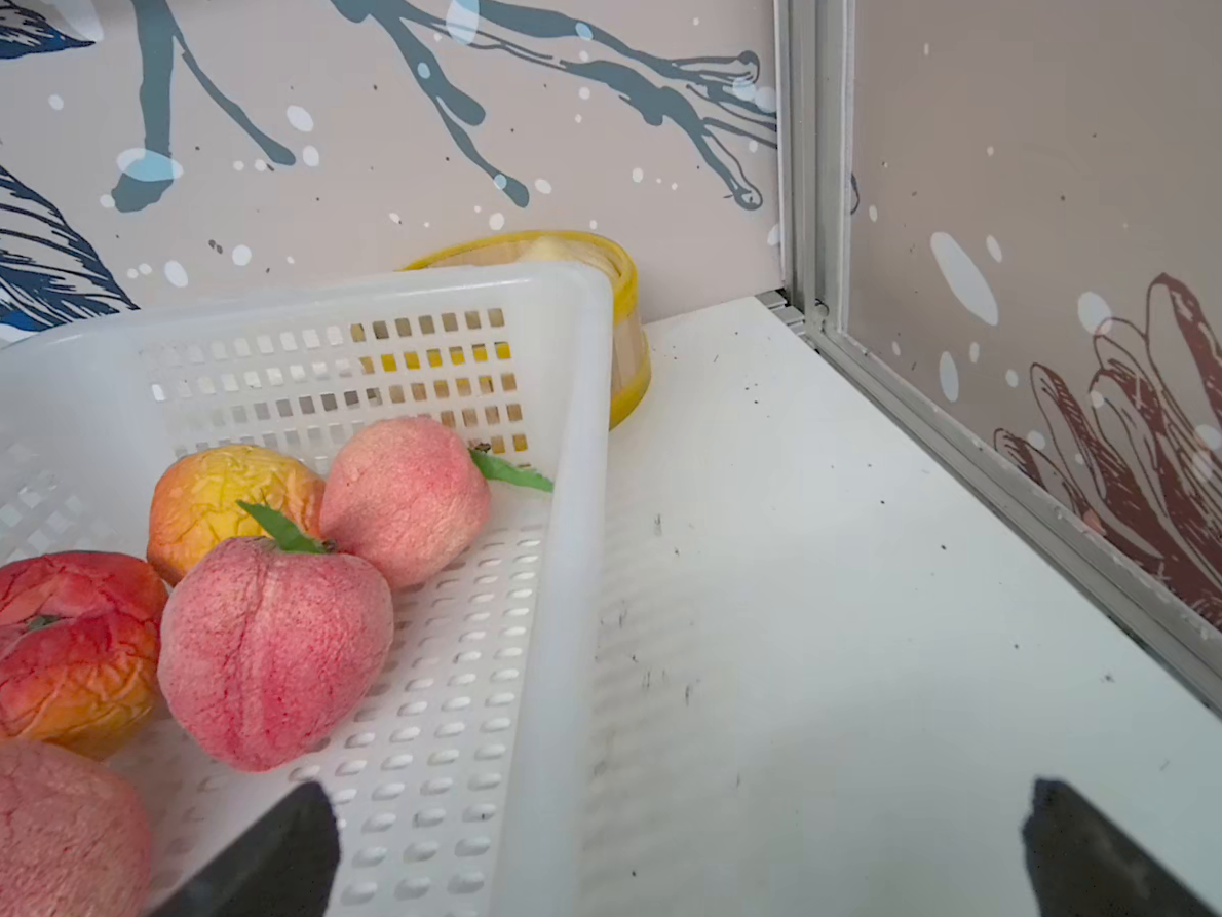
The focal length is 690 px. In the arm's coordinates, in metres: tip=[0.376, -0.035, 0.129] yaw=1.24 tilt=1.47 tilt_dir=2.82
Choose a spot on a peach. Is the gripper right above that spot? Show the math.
Peach: pixel (38, 665)
Going straight down, the gripper lands: below the image
Error right in the image ≈ -0.203 m
Error up in the image ≈ 0.088 m
Image right, in the arm's axes = (cos(yaw), sin(yaw)) = (cos(1.24), sin(1.24)) = (0.325, 0.946)
Image up, in the arm's axes = (-sin(yaw), cos(yaw)) = (-0.946, 0.325)
Move = error right · image right + error up · image up = -0.203 · (0.325, 0.946) + 0.088 · (-0.946, 0.325) = (-0.149, -0.163) m
Target = tip + move = (0.376, -0.035) + (-0.149, -0.163) = (0.227, -0.198) m
Length of the move = √((-0.149)² + (-0.163)²) = 0.221 m
Lined up (within 0.02 m)? 0.221 ≥ 0.02, so no
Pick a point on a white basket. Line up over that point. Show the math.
White basket: pixel (17, 464)
Going straight down, the gripper lands: below the image
Error right in the image ≈ -0.270 m
Error up in the image ≈ 0.171 m
Image right, in the arm's axes = (cos(yaw), sin(yaw)) = (cos(1.24), sin(1.24)) = (0.325, 0.946)
Image up, in the arm's axes = (-sin(yaw), cos(yaw)) = (-0.946, 0.325)
Move = error right · image right + error up · image up = -0.270 · (0.325, 0.946) + 0.171 · (-0.946, 0.325) = (-0.250, -0.200) m
Target = tip + move = (0.376, -0.035) + (-0.250, -0.200) = (0.126, -0.235) m
Length of the move = √((-0.250)² + (-0.200)²) = 0.320 m
Lined up before moving (within 0.02 m)? 0.320 ≥ 0.02, so no
